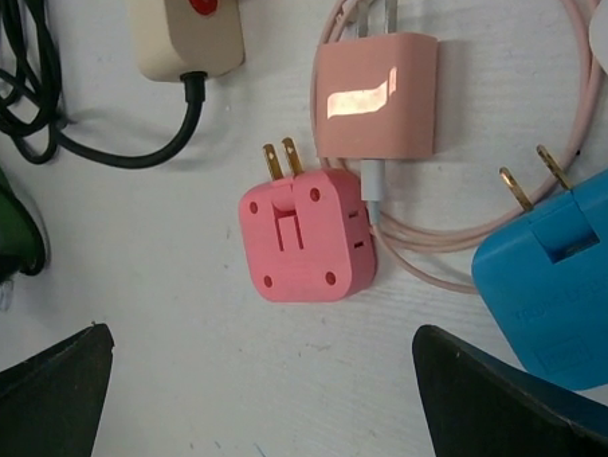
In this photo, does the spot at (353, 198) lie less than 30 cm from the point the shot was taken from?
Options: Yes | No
Yes
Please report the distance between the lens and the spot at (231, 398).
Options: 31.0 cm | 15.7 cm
31.0 cm
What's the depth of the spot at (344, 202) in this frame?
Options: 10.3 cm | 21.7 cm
21.7 cm
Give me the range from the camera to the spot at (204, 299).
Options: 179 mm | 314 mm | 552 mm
314 mm
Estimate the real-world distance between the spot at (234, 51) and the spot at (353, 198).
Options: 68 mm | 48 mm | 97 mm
97 mm
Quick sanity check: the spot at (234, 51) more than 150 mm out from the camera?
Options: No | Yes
Yes
